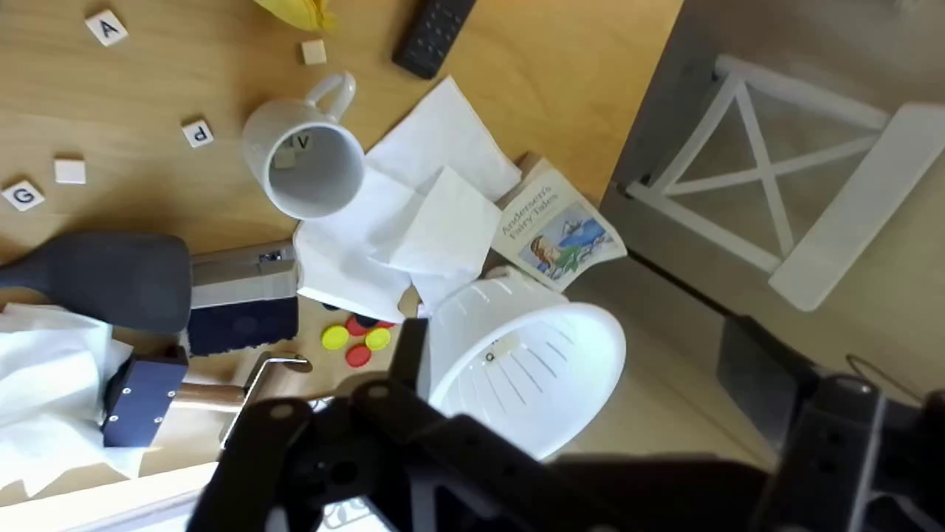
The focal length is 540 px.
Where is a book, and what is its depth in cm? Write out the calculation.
Location: (568, 241)
Opposite edges: (516, 266), (584, 198)
Apparent size = sqrt((584 - 516)**2 + (266 - 198)**2) = 96 px
True size ~ 12.4 cm
Depth = focal length * true size / apparent size = 540 * 12.4 / 96 = 69.8 cm
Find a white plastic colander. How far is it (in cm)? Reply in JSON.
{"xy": [546, 369], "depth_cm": 72.4}
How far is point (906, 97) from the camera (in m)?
1.027
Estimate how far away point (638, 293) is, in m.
1.474
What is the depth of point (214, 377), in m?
0.574
